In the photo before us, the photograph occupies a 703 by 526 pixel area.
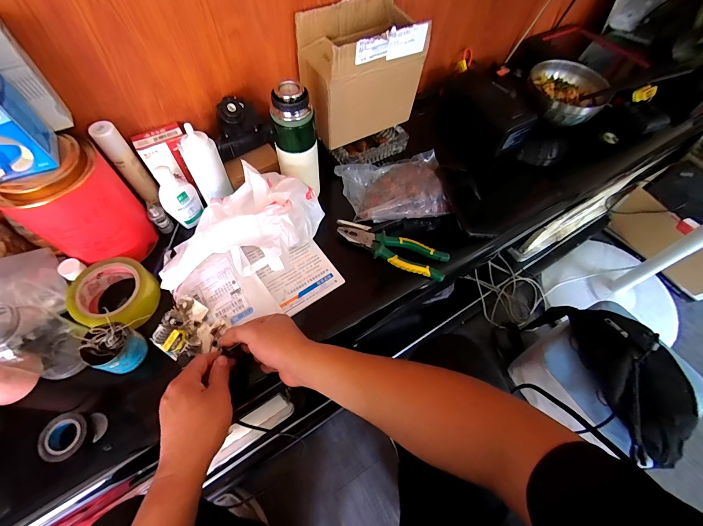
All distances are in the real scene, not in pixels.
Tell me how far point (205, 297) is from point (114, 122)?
285 mm

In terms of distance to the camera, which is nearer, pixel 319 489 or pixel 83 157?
pixel 83 157

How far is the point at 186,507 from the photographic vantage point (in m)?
0.291

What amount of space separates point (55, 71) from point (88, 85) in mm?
33

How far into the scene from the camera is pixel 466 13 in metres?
0.662

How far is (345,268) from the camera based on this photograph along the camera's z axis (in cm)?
91.1

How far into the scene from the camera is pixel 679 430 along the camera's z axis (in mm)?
539

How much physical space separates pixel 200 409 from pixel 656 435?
72.1 cm

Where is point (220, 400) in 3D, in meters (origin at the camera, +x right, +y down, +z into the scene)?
(-0.141, 0.148, 0.342)

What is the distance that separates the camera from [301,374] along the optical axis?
359 millimetres

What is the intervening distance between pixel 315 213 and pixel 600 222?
0.978 m

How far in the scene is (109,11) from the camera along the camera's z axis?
382 millimetres

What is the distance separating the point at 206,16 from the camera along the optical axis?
44.0cm

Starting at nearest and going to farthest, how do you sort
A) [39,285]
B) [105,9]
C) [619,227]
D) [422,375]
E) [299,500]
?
[422,375]
[105,9]
[39,285]
[299,500]
[619,227]

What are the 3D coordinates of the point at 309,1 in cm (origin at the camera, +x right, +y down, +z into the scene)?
(-6.5, -40.6, 49.3)

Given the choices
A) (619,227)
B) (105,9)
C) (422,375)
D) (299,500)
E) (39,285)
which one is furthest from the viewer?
(619,227)

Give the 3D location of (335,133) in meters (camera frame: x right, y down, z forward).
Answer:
(-0.029, -0.232, 0.570)

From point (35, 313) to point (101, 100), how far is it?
0.295m

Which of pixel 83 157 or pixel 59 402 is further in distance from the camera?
pixel 59 402

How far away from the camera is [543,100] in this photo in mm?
682

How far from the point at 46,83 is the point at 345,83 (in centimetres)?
38.3

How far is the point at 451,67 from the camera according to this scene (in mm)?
763

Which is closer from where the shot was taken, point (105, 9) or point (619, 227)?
point (105, 9)
